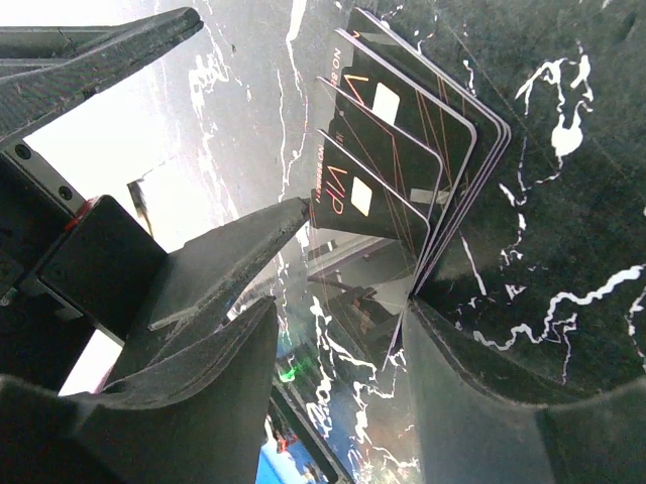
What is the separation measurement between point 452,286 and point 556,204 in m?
0.05

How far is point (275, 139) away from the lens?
0.611ft

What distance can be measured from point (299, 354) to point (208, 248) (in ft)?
0.39

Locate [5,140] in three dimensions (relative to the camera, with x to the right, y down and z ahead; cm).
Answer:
(-8.1, -2.6, 11.6)

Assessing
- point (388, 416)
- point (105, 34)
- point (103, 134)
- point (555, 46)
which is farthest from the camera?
point (103, 134)

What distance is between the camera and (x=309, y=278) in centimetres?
21.5

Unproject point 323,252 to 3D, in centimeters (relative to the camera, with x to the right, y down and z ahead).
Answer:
(0.0, 0.5, 18.9)

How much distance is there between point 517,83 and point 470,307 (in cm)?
6.4

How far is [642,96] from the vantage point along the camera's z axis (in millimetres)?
69

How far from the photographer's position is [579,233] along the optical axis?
0.09 meters

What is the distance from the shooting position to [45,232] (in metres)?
0.17

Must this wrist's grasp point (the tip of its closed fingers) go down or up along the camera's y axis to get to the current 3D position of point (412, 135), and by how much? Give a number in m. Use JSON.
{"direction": "up", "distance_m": 0.049}

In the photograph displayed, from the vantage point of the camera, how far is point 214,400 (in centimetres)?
7.7

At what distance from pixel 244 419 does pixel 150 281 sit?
0.12 metres

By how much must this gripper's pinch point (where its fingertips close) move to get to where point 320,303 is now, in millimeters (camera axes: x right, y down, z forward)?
(-7, 9, 67)

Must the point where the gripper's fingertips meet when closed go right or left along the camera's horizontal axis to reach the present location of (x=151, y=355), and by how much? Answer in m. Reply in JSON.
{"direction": "left", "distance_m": 0.066}

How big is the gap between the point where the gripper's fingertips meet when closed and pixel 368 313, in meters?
0.03

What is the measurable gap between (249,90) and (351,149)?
0.233ft

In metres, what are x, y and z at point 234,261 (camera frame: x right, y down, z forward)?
(-0.034, 0.008, 0.170)

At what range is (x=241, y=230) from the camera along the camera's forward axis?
0.18m

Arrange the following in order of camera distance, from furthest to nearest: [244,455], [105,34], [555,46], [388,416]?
[388,416] → [105,34] → [244,455] → [555,46]

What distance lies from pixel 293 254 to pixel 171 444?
6.47 inches

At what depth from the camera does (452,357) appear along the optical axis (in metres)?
0.09

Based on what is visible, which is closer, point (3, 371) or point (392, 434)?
point (3, 371)

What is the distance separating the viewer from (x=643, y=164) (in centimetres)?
7.2

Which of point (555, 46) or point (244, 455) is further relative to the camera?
point (244, 455)

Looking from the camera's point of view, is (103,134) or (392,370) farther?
(103,134)
